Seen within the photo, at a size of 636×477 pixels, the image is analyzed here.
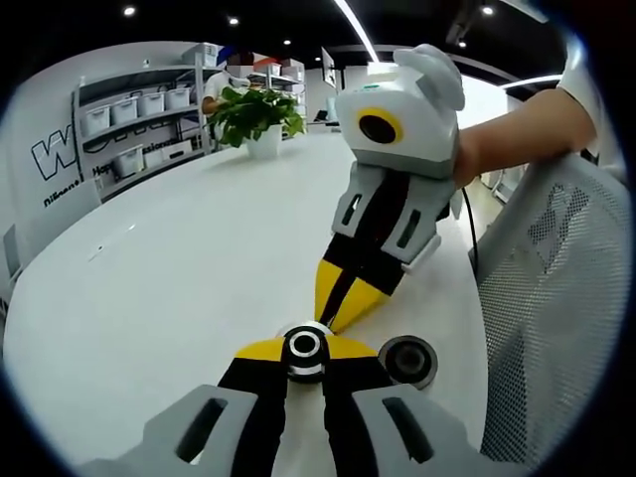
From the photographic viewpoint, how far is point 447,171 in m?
0.108

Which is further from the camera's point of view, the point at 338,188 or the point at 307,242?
the point at 338,188

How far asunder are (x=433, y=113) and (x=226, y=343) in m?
0.206

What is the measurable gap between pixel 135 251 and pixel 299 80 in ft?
15.257

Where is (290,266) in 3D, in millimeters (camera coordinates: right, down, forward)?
(-25, 24, 217)

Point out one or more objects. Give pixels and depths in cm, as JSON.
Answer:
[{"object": "wheel", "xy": [305, 348], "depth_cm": 12.6}]

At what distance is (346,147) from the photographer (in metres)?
0.908

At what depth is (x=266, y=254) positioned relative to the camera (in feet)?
0.770

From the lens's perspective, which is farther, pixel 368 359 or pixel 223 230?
pixel 223 230

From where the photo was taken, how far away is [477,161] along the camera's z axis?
15.2 cm

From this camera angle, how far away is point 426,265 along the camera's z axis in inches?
8.19

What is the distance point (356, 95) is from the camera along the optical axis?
9.5cm

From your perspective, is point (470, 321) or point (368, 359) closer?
point (368, 359)

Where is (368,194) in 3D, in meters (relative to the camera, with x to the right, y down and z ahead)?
(0.040, -0.036, 0.150)

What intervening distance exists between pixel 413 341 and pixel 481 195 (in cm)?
416.5

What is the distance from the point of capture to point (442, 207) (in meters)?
0.116

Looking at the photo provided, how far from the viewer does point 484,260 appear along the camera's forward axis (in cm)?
19.3

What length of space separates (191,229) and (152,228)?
11.0 cm
